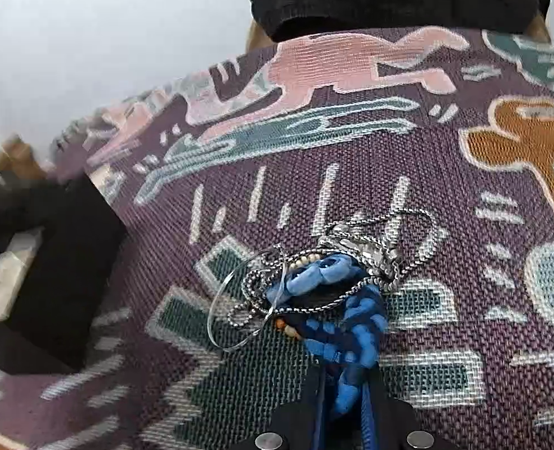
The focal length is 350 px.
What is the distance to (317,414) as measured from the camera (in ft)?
0.277

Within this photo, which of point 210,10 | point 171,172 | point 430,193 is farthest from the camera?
point 210,10

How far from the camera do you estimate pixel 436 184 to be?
0.176 m

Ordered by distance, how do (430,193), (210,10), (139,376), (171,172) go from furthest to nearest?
(210,10) > (171,172) > (430,193) > (139,376)

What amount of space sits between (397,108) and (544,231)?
15.2 centimetres

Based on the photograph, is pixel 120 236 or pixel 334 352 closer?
pixel 334 352

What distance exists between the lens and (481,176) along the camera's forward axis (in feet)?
0.560

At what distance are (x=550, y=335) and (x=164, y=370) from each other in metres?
0.170

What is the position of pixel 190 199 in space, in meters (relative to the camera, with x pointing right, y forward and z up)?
(-0.061, 0.240, 0.019)

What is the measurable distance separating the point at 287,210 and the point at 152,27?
1.698 m

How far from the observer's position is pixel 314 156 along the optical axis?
0.749 ft

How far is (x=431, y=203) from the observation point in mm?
167

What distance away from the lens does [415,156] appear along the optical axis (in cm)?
19.9

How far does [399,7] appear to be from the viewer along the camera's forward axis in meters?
0.446

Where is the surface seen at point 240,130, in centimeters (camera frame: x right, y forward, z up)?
(-3.4, 29.5, 8.3)

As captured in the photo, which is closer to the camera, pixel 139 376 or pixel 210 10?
pixel 139 376

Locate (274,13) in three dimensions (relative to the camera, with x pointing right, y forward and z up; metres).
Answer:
(-0.020, 0.478, 0.339)

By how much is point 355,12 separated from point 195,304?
1.641 ft

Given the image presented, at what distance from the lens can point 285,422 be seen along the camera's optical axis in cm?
8.3

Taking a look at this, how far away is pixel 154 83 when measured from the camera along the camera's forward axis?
164.3cm

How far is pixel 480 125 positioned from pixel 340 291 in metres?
0.167

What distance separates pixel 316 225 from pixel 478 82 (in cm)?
21.6

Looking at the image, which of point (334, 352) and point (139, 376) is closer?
point (334, 352)
